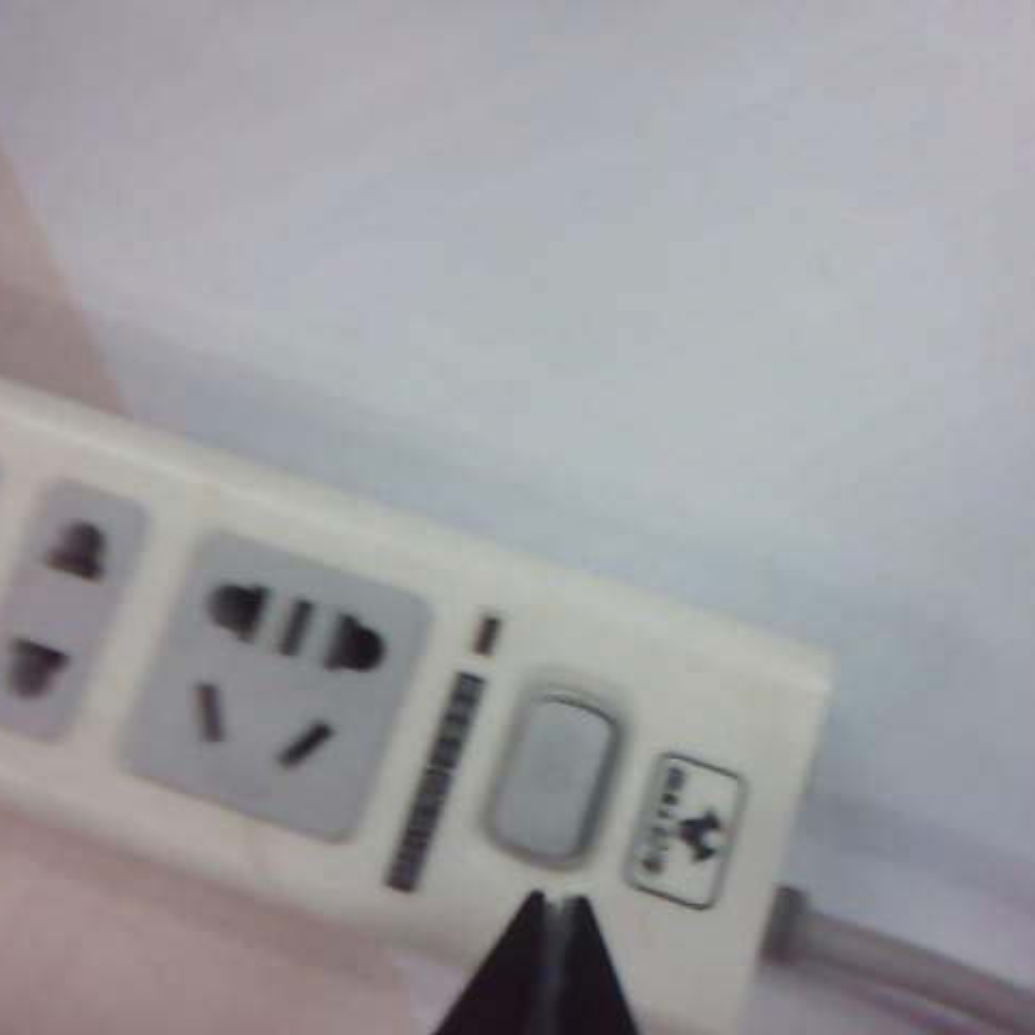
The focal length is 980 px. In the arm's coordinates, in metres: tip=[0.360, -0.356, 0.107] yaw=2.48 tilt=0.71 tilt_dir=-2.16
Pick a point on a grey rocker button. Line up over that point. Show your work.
Grey rocker button: at (544, 779)
Where the gripper would land: (597, 860)
Offset right in the image ≈ -0.008 m
Offset up in the image ≈ 0.010 m
Image right, in the arm's axes = (cos(yaw), sin(yaw)) = (cos(2.48), sin(2.48)) = (-0.789, 0.614)
Image up, in the arm's axes = (-sin(yaw), cos(yaw)) = (-0.614, -0.789)
Move = offset right × image right + offset up × image up = -0.008 × (-0.789, 0.614) + 0.010 × (-0.614, -0.789) = (0.000, -0.013) m
Target = tip + move = (0.360, -0.356) + (0.000, -0.013) = (0.360, -0.369) m
Distance to move = √(0.000² + (-0.013)²) = 0.013 m
Lined up already (within 0.02 m)? 0.013 < 0.02, so yes
